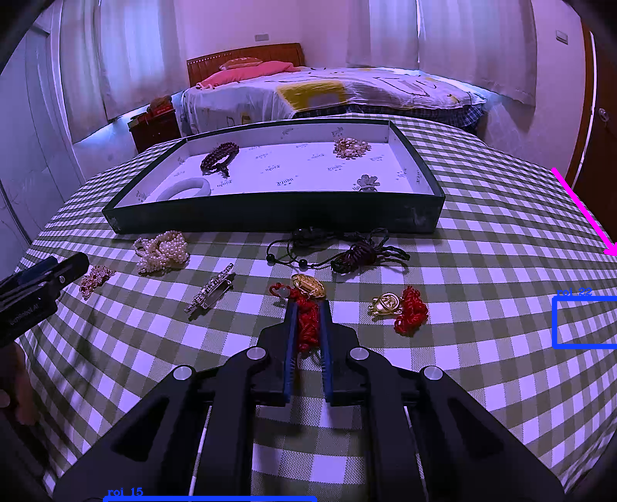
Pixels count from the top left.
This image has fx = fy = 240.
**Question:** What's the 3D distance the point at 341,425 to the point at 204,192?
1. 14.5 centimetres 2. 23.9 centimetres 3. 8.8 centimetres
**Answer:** 2

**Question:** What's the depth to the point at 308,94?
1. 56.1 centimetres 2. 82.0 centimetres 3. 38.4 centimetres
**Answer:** 1

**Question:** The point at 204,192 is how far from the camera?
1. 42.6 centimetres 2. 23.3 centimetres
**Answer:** 2

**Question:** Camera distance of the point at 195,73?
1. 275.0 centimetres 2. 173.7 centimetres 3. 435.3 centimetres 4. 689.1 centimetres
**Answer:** 2

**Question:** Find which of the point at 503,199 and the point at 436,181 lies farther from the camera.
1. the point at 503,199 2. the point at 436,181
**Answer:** 1

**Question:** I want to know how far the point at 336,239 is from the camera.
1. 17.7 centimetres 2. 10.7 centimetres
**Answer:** 1

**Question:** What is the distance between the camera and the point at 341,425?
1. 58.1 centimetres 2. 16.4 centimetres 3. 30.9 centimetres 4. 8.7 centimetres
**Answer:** 4

